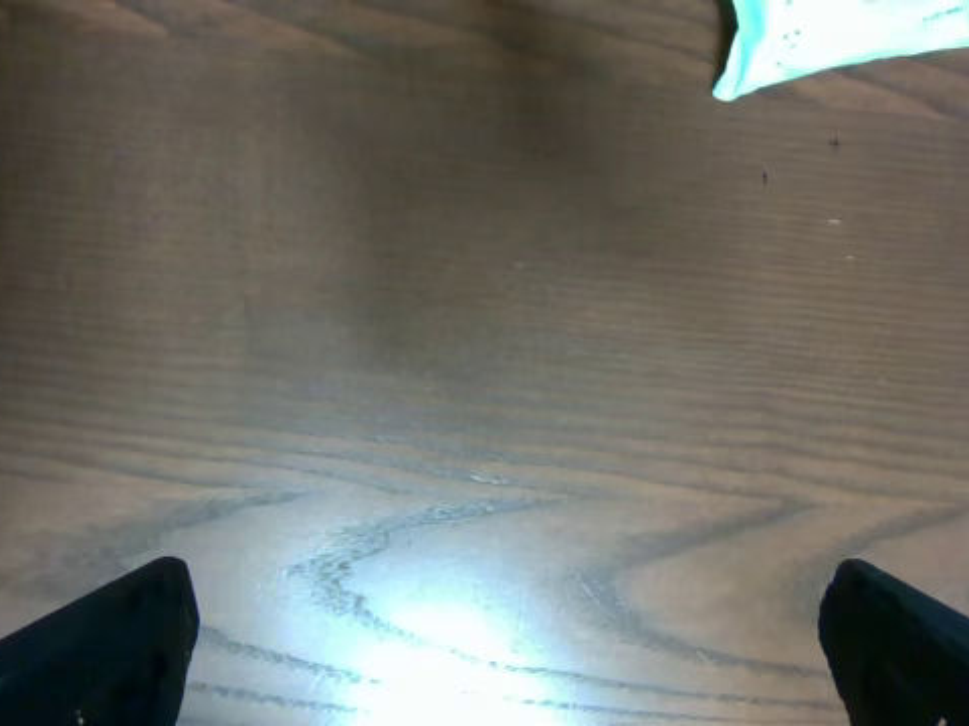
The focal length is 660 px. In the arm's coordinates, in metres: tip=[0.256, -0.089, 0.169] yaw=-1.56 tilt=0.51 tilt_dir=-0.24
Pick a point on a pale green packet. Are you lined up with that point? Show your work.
Pale green packet: at (800, 37)
Where the gripper would land: (442, 459)
Gap right in the picture ≈ 0.154 m
Gap up in the picture ≈ 0.188 m
Picture right, in the arm's axes = (cos(yaw), sin(yaw)) = (cos(-1.56), sin(-1.56)) = (0.011, -1.000)
Picture up, in the arm's axes = (-sin(yaw), cos(yaw)) = (1.000, 0.011)
Move = gap right × picture right + gap up × picture up = 0.154 × (0.011, -1.000) + 0.188 × (1.000, 0.011) = (0.190, -0.152) m
Goal = tip + move = (0.256, -0.089) + (0.190, -0.152) = (0.446, -0.241) m
Distance to move = √(0.190² + (-0.152)²) = 0.243 m
Lined up (within 0.02 m)? 0.243 ≥ 0.02, so no
